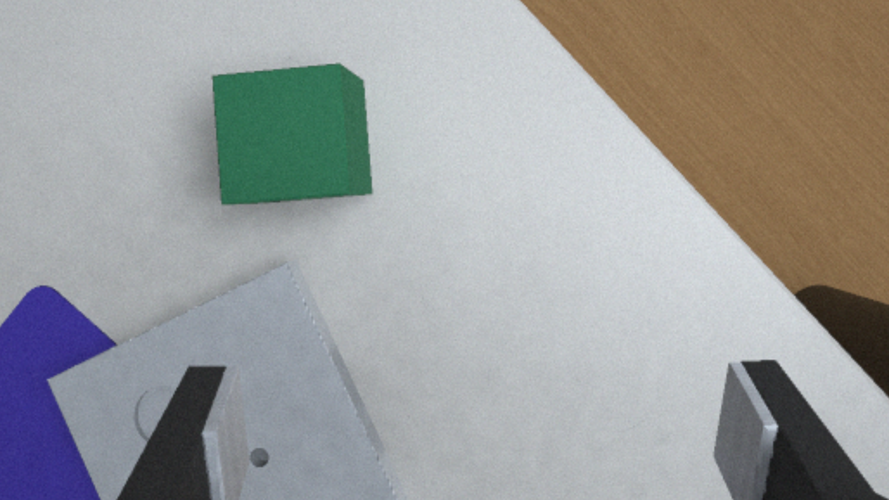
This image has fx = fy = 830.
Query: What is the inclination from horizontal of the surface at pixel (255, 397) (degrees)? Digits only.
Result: 0
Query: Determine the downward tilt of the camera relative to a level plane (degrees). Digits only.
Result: 83
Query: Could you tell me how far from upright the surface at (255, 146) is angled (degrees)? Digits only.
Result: 90
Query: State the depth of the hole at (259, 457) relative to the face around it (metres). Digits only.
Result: 0.009
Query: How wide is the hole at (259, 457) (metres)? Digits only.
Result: 0.008
